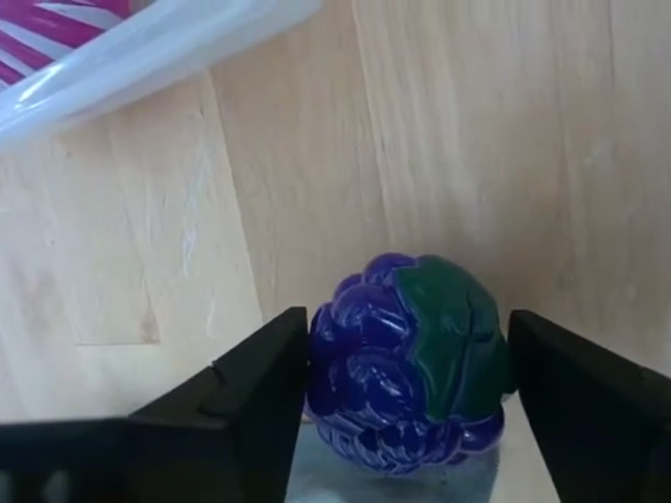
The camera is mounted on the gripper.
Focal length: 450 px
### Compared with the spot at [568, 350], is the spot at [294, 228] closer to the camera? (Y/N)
N

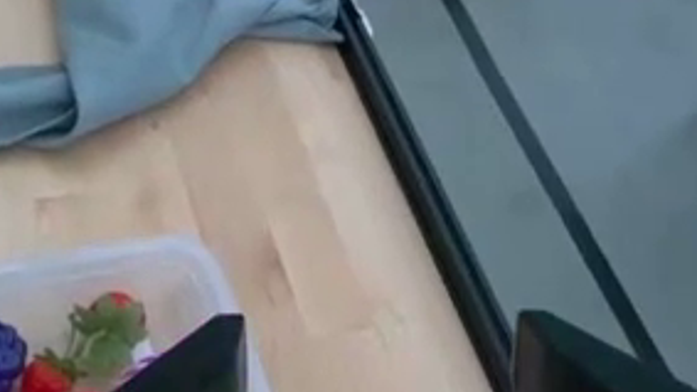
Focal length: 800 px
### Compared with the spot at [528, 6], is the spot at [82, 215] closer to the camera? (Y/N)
Y

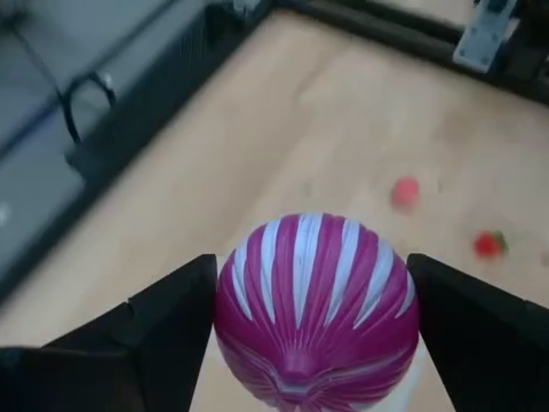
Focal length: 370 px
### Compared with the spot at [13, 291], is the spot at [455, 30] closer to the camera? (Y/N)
N

